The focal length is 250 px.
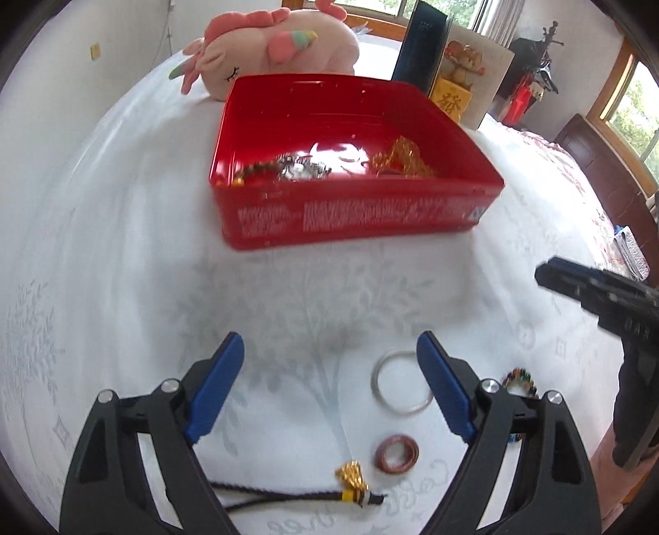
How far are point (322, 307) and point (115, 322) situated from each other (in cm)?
17.2

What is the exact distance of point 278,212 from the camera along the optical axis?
163 mm

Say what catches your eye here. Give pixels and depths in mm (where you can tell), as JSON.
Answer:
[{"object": "red box", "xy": [354, 222], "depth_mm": 189}, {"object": "tasselled cord", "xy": [321, 496]}, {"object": "white patterned bedcover", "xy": [123, 247], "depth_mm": 179}, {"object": "silver bangle", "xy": [401, 380]}, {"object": "copper ring", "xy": [396, 452]}]

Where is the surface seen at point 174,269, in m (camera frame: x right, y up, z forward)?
(-0.126, 0.001, 0.176)

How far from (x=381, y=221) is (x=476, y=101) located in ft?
1.360

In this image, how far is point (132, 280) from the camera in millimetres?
166

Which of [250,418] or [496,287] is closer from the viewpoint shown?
[250,418]

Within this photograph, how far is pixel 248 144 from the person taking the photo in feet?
0.862

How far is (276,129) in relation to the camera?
0.285m

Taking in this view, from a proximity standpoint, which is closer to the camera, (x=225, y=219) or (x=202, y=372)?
(x=202, y=372)

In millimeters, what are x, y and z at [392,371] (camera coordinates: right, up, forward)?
(43, -69, 162)

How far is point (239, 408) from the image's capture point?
0.137 metres

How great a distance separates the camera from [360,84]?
0.280 meters

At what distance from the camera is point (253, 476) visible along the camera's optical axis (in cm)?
11.5

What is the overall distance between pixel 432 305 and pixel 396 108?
1.001 ft

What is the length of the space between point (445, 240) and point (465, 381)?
18.0 cm

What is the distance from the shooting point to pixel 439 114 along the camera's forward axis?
253 millimetres

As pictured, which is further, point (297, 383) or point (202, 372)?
point (297, 383)
